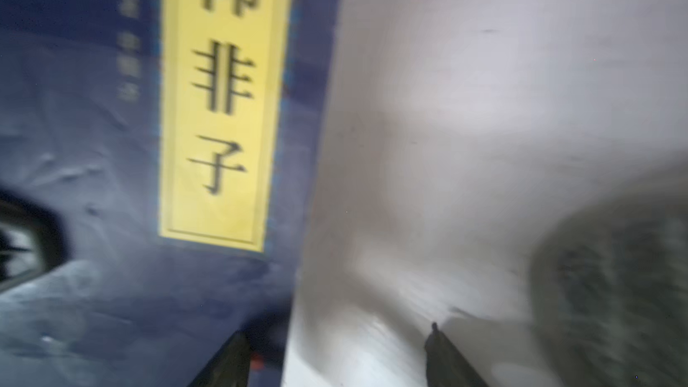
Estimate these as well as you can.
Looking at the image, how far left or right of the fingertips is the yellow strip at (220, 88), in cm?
2.7 centimetres left
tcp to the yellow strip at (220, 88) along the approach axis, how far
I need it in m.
about 0.009 metres
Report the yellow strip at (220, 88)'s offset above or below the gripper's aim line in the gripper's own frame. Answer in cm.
7.7 centimetres up
